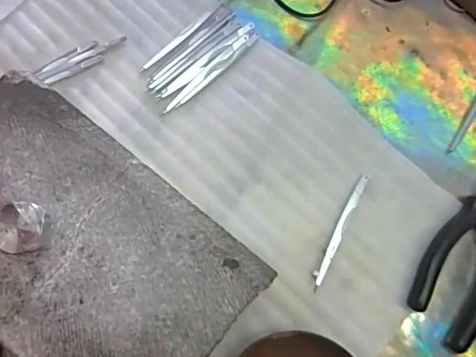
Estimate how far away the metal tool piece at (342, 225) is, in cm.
34.2
